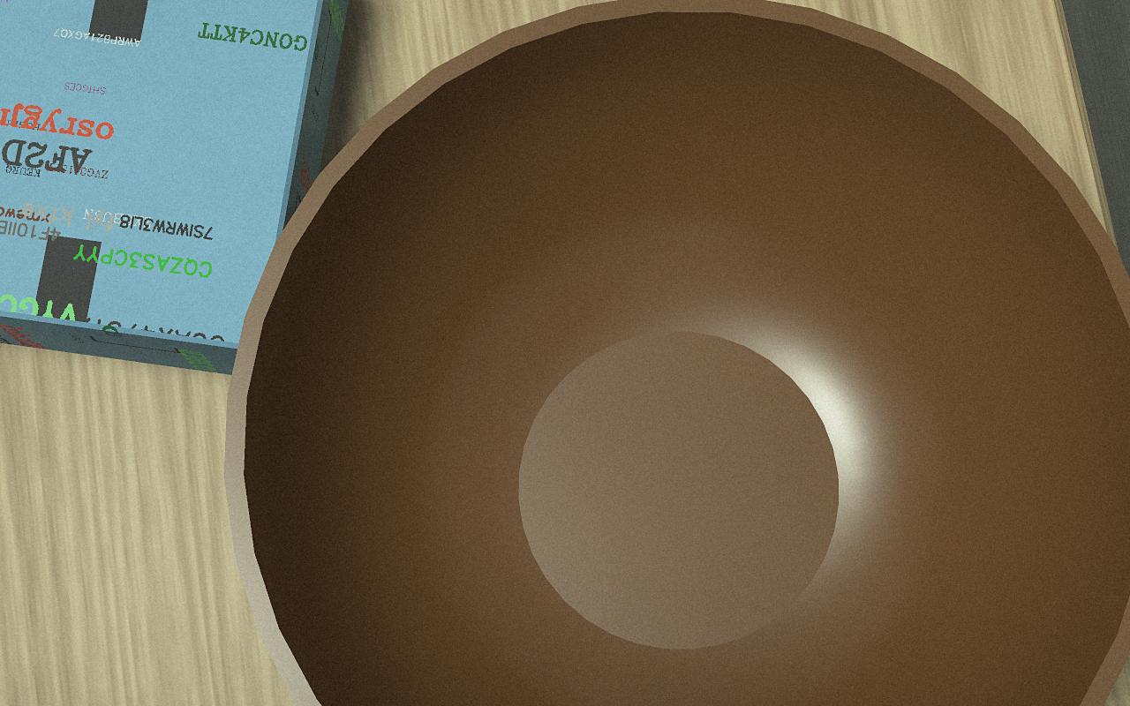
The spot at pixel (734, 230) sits 0.37 m from the camera.
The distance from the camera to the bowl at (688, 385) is 0.37 m.
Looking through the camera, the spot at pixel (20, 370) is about 0.37 m away.
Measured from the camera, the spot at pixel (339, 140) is 0.38 m away.
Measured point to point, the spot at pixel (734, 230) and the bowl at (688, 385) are 0.03 m apart.
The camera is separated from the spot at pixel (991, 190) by 0.33 m.
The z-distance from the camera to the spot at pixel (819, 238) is 0.36 m.
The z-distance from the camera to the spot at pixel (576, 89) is 0.34 m.
